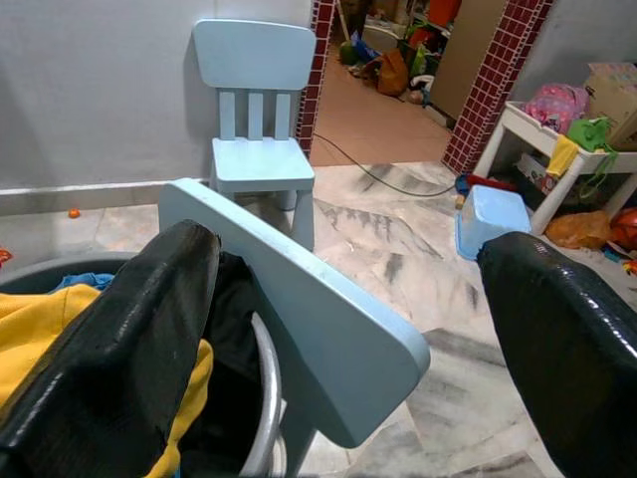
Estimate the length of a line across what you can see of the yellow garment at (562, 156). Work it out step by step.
True span ≈ 13.7 cm
Opposite edges: (556, 176), (569, 139)
Span in the image = sqrt((569 - 556)^2 + (176 - 139)^2) = 39 px
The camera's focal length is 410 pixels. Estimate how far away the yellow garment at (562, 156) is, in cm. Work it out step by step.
Distance from the camera = focal length * true span / span in the image = 410 * 13.7 / 39 = 144.0 cm
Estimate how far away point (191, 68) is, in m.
1.220
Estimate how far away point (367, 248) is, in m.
1.425
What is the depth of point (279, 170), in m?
1.209
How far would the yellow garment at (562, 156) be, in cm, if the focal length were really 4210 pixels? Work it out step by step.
Distance from the camera = focal length * true span / span in the image = 4210 * 13.7 / 39 = 1478.9 cm
